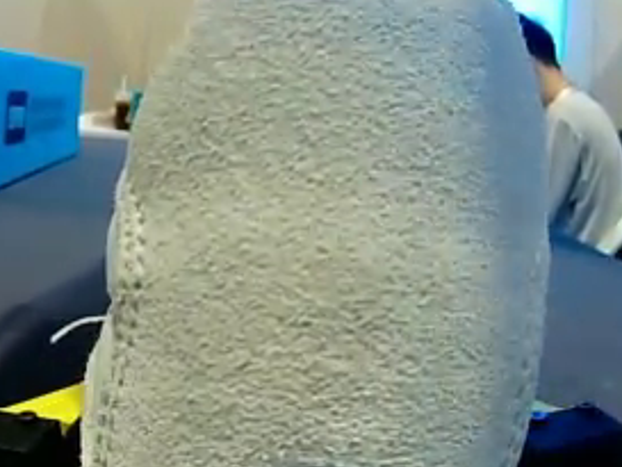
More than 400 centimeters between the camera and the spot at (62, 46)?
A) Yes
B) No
B
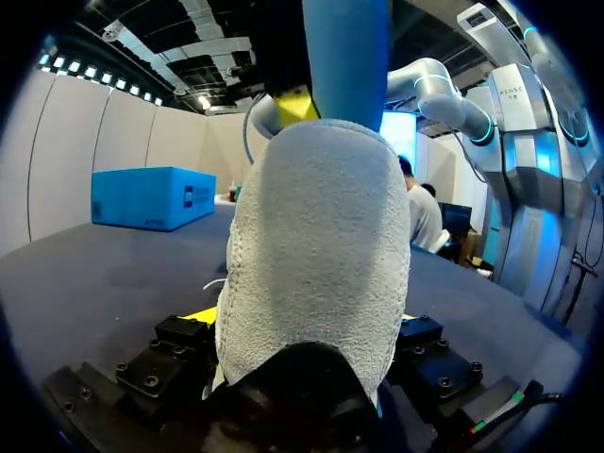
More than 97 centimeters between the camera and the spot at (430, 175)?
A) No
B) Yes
B
